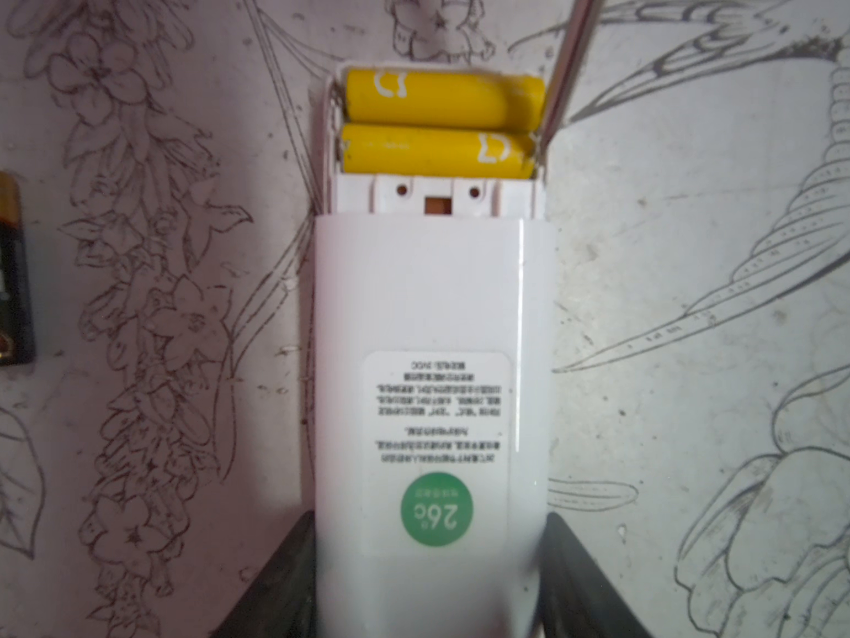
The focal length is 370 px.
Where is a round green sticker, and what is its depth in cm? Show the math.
Position in the image: (436, 500)
Edges: (437, 472), (437, 546)
Size in pixels = 546 - 472 = 74 px
Real size ~ 1.5 cm
Distance = focal length * real size / size in pixels = 370 * 1.5 / 74 = 7.5 cm
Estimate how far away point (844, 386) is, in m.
0.102
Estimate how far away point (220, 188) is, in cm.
9.4
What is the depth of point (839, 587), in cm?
10.4
